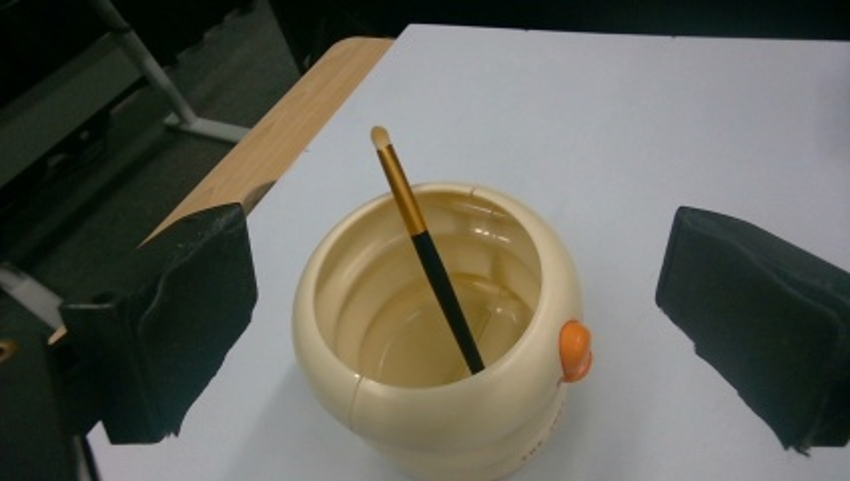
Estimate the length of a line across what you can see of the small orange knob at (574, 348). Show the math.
Actual size ≈ 2.0 cm
Endpoints: (572, 319), (578, 379)
Size in the image = √((578 - 572)² + (379 - 319)²) = 60 px
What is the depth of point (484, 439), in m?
0.13
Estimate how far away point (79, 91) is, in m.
1.28
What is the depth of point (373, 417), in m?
0.13
